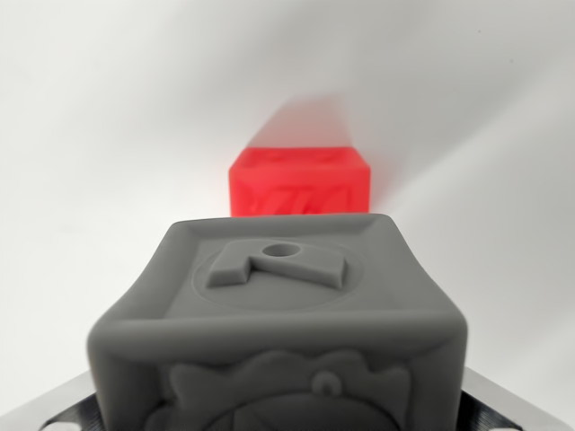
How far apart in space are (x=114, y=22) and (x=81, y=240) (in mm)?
108

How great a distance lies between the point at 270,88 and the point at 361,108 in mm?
44

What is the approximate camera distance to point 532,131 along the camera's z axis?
0.219 meters

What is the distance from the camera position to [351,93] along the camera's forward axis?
214 millimetres

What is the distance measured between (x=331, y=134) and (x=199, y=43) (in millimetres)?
73

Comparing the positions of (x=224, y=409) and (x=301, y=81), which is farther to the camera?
(x=301, y=81)

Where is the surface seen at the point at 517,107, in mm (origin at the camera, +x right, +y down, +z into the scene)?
(105, -52, 215)

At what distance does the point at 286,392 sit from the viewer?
0.237ft

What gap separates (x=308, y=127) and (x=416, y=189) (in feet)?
0.203

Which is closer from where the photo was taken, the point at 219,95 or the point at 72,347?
the point at 219,95

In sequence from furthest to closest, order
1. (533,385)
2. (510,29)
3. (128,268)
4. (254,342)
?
(533,385)
(128,268)
(510,29)
(254,342)

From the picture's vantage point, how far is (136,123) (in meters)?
0.219

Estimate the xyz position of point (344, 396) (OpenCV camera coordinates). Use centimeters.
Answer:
(0.8, 2.9, 7.3)

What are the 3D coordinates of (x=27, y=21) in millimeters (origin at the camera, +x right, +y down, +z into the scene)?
(-120, -88, 206)

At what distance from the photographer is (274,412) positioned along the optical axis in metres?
0.073

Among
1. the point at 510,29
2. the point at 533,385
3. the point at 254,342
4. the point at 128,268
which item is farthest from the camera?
the point at 533,385

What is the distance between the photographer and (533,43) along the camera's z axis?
0.207 m

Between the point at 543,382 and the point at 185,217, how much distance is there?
221 mm

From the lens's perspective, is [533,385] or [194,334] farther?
[533,385]

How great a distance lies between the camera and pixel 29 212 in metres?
0.232

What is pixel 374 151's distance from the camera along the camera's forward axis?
222 mm

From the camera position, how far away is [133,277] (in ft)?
0.797

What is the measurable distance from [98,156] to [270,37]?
0.332ft
